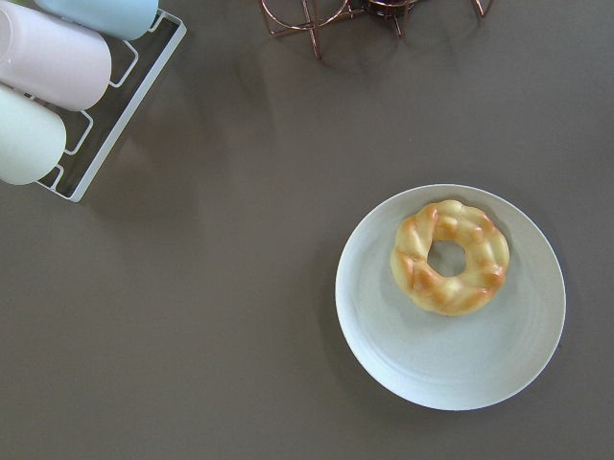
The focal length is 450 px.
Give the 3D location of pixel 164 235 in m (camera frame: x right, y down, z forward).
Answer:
(-0.145, 0.003, 0.454)

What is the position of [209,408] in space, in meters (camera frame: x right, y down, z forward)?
(-0.092, 0.165, 0.418)

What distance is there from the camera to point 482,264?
396 millimetres

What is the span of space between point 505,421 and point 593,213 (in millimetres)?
209

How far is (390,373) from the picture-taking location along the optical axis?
1.307 ft

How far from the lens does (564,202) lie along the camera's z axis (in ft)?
1.387

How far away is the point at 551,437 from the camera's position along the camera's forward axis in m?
0.386

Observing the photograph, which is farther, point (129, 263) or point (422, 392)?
point (129, 263)

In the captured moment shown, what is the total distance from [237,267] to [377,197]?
0.155 m

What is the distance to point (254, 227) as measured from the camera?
17.59 inches

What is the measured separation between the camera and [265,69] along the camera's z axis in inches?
18.76

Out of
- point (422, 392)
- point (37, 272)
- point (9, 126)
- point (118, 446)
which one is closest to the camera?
point (9, 126)

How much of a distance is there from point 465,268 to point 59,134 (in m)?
0.375

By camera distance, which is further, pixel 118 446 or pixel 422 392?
pixel 118 446

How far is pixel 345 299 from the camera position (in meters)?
0.412

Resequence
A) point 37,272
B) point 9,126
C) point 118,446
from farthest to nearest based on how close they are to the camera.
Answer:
point 37,272, point 118,446, point 9,126

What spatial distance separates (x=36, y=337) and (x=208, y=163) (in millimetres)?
246

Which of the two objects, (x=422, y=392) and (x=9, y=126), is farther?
(x=422, y=392)

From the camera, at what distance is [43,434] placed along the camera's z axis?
1.408 ft

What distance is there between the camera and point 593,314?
40.2 centimetres

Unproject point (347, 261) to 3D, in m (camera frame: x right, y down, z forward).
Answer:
(0.038, 0.027, 0.416)

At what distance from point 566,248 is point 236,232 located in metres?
0.315

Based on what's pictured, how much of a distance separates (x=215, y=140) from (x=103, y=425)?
301mm
